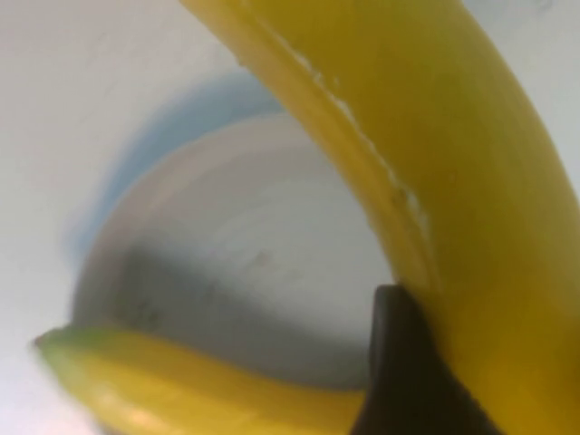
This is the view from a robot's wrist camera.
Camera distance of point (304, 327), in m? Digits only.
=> 0.238
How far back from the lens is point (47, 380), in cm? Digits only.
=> 22.6
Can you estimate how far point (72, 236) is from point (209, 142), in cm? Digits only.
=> 6.4
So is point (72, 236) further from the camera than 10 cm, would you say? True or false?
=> True
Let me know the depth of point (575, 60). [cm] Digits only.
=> 23.2
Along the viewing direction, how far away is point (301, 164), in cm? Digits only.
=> 21.9
